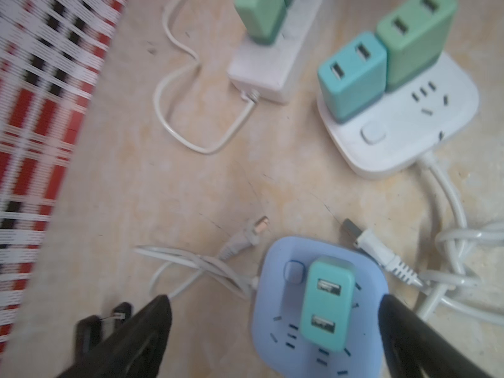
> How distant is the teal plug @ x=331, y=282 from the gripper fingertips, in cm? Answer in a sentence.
The teal plug @ x=331, y=282 lies roughly 4.2 cm from the fingertips.
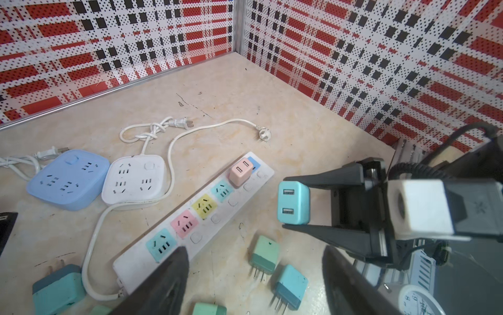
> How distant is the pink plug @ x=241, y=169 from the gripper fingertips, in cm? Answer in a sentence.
The pink plug @ x=241, y=169 lies roughly 23.6 cm from the fingertips.
